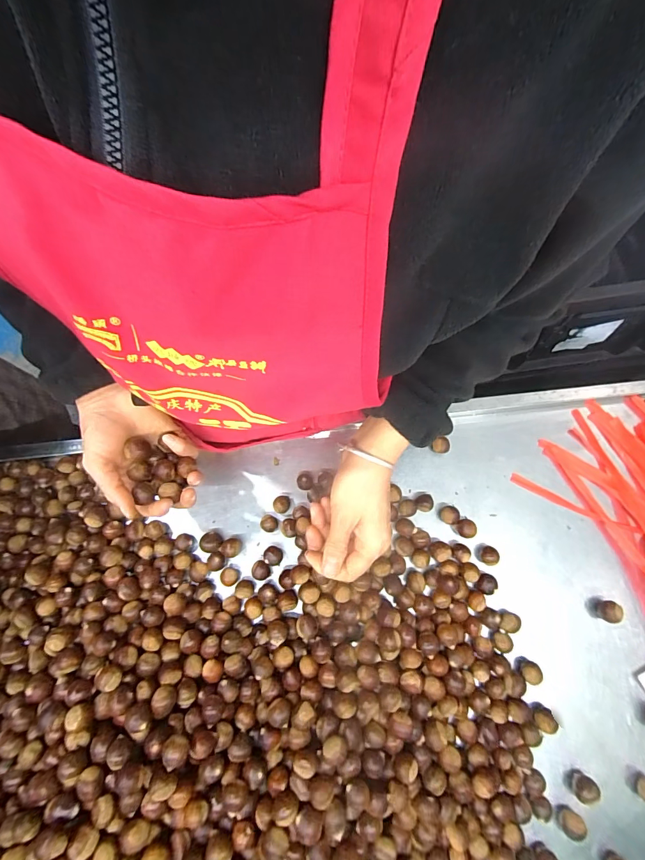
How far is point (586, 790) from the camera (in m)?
0.38
